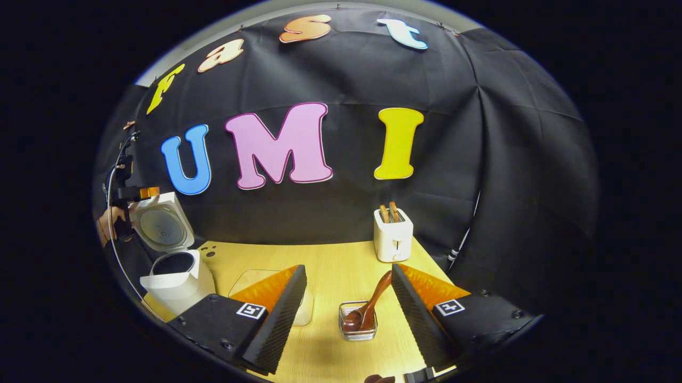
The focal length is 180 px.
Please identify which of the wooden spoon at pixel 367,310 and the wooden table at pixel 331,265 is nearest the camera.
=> The wooden spoon
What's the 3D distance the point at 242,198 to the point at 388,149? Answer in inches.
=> 22.7 inches
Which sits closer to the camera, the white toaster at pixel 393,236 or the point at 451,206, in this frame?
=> The white toaster at pixel 393,236
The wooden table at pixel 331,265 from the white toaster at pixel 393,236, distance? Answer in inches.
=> 9.8 inches
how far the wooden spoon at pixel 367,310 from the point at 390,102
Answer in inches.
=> 25.5 inches
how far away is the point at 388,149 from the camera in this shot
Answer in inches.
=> 21.8 inches
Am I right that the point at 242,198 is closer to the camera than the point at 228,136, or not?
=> No
